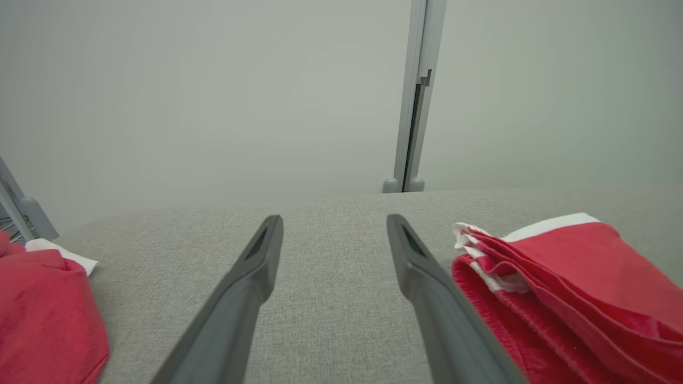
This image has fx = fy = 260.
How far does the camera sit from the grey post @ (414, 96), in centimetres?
61.4 centimetres

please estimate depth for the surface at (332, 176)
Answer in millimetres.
701 millimetres

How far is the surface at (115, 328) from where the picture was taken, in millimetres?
189 millimetres

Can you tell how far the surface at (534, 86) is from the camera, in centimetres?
60.7 centimetres

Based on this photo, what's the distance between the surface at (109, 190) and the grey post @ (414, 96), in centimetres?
81.0 centimetres

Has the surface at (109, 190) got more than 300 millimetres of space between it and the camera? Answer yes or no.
yes

